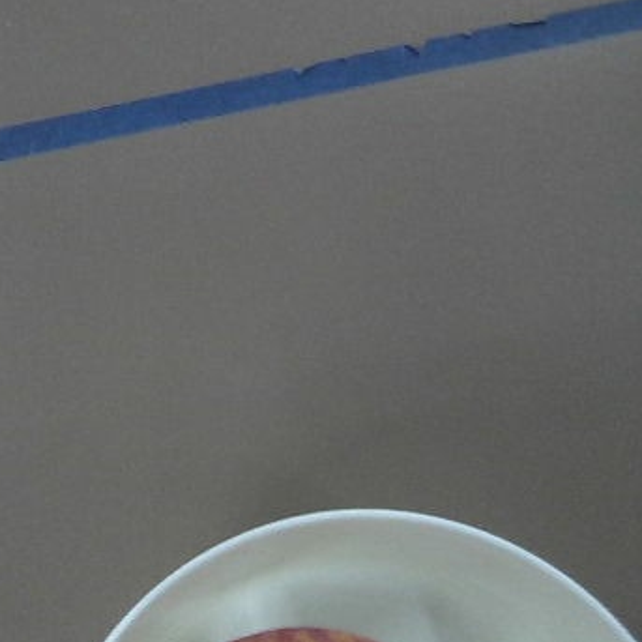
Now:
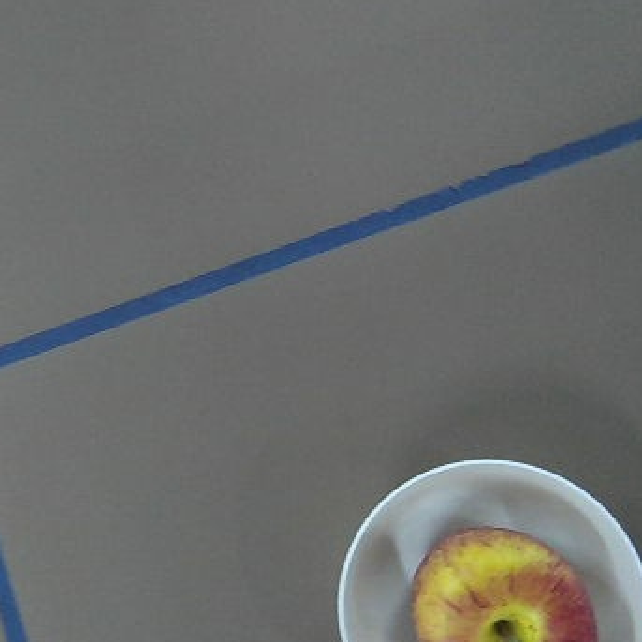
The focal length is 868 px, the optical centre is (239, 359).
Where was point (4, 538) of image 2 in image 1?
out of view
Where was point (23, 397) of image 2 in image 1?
out of view
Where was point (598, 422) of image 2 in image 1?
[614, 477]
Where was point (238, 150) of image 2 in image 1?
out of view
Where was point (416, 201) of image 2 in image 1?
[342, 61]
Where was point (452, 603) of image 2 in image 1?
out of view
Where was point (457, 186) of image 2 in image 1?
[415, 46]
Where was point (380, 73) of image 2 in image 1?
out of view
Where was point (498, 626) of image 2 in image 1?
out of view
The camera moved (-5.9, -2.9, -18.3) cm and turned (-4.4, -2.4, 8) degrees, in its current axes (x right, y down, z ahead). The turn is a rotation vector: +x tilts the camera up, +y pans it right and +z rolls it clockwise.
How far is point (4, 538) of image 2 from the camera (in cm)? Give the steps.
Match in image 1: out of view, so can't triangulate
Depth ~ 42.1 cm
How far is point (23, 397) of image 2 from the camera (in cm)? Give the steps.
Match in image 1: out of view, so can't triangulate
Depth ~ 42.8 cm
